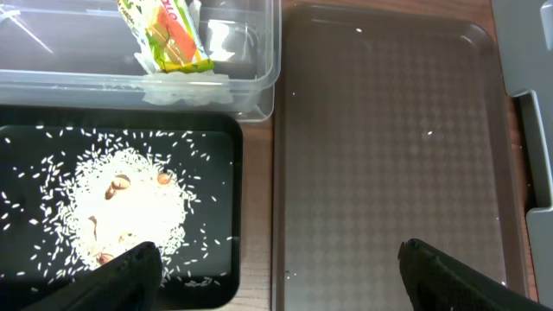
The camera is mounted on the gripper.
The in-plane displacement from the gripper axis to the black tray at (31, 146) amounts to 26 centimeters to the left and 5 centimeters down.
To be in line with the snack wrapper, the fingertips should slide 11 centimeters to the left.
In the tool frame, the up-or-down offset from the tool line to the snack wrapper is 7 centimeters up.
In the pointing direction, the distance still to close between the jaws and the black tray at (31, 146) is 20 centimeters.
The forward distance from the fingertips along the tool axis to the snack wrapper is 21 centimeters.
